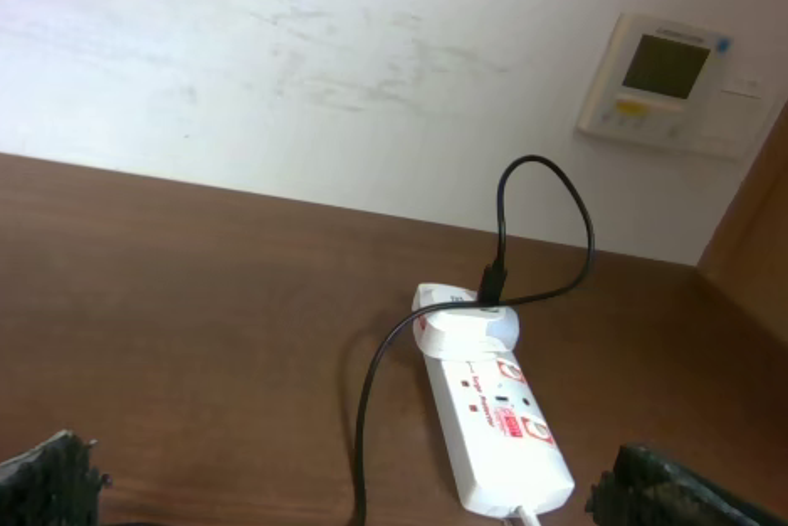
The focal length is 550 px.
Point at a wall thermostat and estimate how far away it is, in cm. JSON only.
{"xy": [657, 79], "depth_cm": 59.7}
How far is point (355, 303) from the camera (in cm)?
46.5
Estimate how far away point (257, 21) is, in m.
0.535
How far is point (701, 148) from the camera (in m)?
0.642
